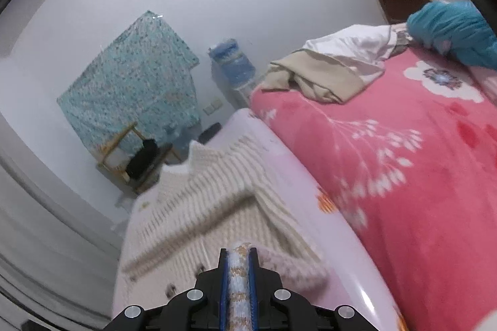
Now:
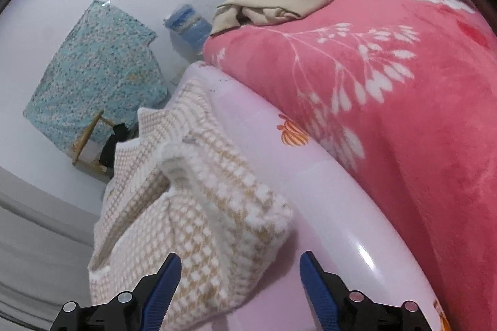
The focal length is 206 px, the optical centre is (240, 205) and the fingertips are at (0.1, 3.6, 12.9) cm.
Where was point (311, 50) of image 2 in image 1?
[346, 143]
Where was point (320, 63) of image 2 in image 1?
[351, 157]
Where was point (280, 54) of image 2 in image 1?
[324, 138]
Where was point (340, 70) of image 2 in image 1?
[363, 167]
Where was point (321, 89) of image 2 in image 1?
[348, 177]
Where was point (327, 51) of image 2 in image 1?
[357, 148]
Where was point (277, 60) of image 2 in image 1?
[321, 142]
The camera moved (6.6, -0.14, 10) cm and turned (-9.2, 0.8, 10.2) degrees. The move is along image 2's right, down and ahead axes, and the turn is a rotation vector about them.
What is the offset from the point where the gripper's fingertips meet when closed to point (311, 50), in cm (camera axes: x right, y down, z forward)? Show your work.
Same point in image 1: (346, 143)
Lens distortion: too large to triangulate
Depth by eye ~ 17.2 cm
Right of the camera ~ 8.0 cm
Down from the camera ~ -17.4 cm
From the fingertips = (right, down, depth) - fingertips = (8.0, -17.4, 17.2) - (0.1, 3.6, 12.9) = (7.9, -21.0, 4.3) cm
Between the fingers? no
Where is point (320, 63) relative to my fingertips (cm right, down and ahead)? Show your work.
Same point in image 1: (351, 157)
Lens distortion: too large to triangulate
Depth by eye ~ 15.5 cm
Right of the camera ~ 7.9 cm
Down from the camera ~ -13.9 cm
From the fingertips = (right, down, depth) - fingertips = (7.9, -13.9, 15.5) - (0.1, 3.6, 12.9) = (7.8, -17.5, 2.6) cm
Between the fingers? no
